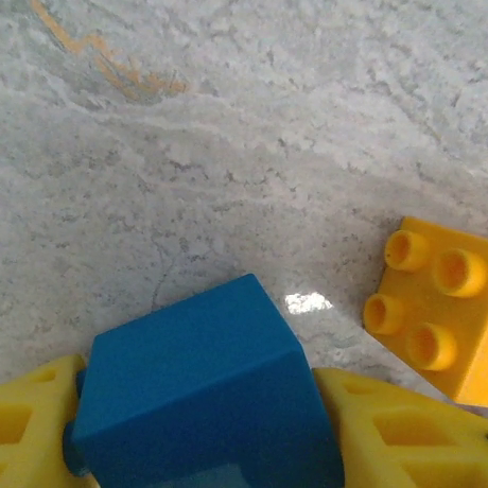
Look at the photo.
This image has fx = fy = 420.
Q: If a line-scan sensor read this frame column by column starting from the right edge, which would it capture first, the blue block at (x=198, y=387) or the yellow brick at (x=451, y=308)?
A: The yellow brick
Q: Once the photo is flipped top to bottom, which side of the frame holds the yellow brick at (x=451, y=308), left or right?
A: Right
